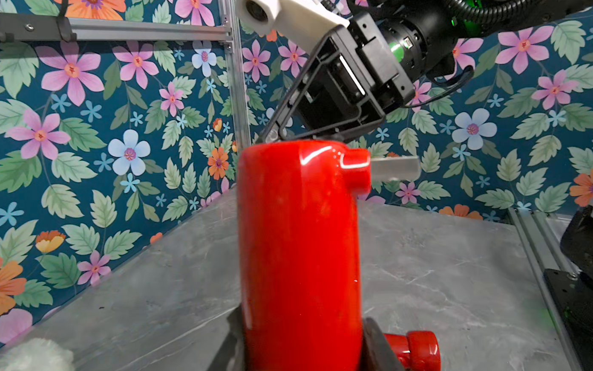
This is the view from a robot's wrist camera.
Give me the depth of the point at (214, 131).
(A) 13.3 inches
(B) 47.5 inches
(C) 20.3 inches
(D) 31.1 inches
D

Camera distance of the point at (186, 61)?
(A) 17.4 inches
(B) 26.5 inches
B

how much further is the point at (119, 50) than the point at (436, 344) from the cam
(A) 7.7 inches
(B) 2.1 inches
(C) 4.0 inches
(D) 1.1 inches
A

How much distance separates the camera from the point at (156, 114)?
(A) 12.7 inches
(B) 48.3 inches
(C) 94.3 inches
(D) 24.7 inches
D

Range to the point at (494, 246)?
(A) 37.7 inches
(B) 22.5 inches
B

